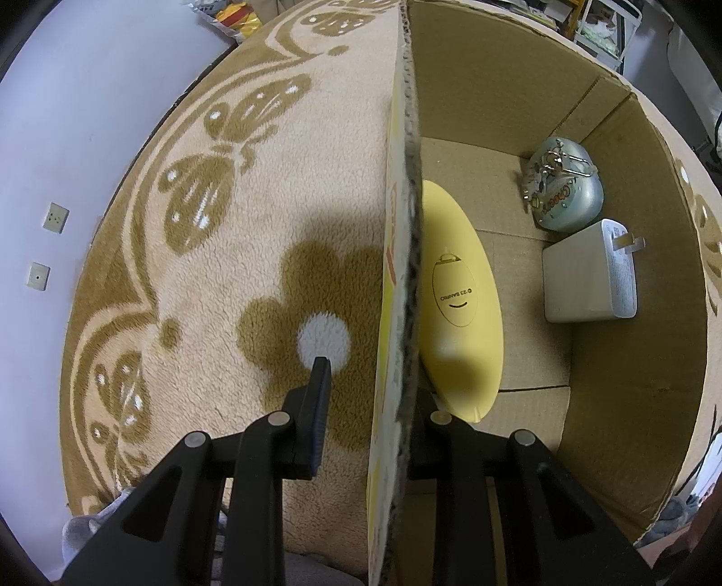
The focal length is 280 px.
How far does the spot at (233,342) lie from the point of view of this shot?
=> Looks like 16.5 centimeters.
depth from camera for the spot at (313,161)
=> 18.1 centimeters from the camera.
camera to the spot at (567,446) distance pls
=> The depth is 13.2 centimeters.
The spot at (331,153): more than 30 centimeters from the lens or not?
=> No.
